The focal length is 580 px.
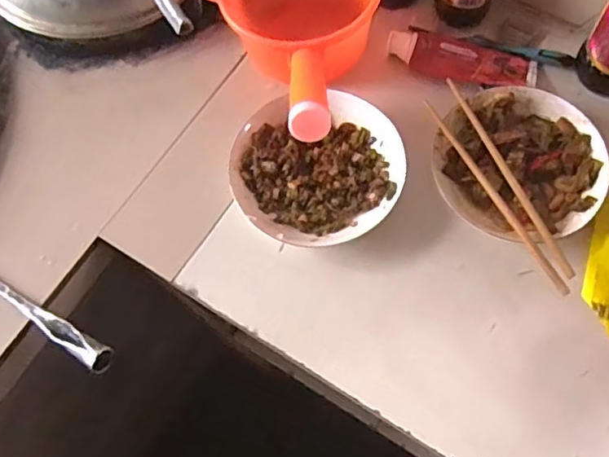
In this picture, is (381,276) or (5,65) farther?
(5,65)

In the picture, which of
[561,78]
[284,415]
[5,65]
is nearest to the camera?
[561,78]

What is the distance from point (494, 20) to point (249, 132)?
324 millimetres

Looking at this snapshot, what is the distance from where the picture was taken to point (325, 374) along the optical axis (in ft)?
1.781

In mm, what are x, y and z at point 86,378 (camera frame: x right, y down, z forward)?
(-300, 207, 848)

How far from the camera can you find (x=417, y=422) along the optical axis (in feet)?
1.712

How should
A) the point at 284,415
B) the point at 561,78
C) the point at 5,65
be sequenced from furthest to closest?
the point at 284,415 → the point at 5,65 → the point at 561,78

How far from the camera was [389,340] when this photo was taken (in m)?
0.557

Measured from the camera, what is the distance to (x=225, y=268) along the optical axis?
58.9 centimetres

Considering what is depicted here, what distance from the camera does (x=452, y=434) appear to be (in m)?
0.512

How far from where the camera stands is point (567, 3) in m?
0.631

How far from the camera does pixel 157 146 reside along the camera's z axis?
0.646 metres

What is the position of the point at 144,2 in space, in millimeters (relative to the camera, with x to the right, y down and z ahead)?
(-176, -252, 661)

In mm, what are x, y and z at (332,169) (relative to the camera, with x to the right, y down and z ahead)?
(29, -60, 594)

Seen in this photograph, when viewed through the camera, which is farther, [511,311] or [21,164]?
[21,164]

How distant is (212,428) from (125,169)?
85.2cm

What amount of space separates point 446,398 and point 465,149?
241 mm

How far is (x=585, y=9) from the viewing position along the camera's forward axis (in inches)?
24.62

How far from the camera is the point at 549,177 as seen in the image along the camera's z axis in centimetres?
56.7

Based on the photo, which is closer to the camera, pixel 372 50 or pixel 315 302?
pixel 315 302

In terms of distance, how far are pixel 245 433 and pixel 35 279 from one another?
85.2cm

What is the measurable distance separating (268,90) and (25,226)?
0.299 meters

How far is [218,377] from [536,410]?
932 millimetres
